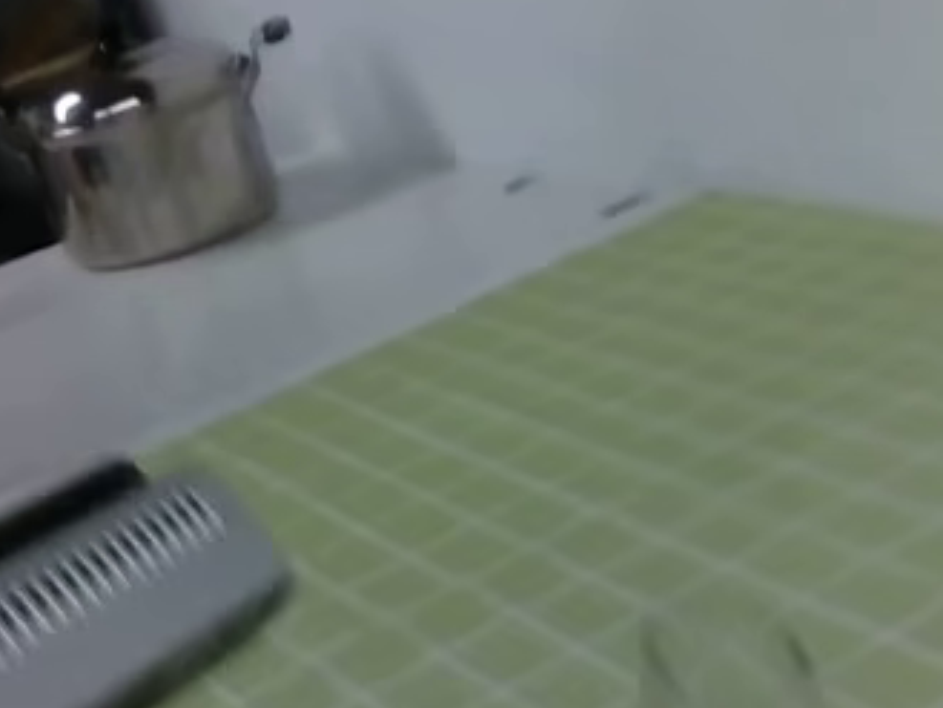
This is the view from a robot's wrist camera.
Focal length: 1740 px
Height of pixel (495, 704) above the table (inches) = 0.0
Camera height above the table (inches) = 13.9
